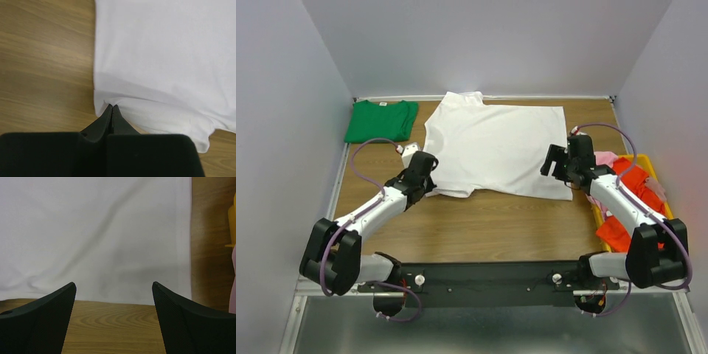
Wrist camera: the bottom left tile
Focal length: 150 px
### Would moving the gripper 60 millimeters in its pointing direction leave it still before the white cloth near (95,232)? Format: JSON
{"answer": true}

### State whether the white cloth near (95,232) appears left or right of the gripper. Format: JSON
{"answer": "left"}

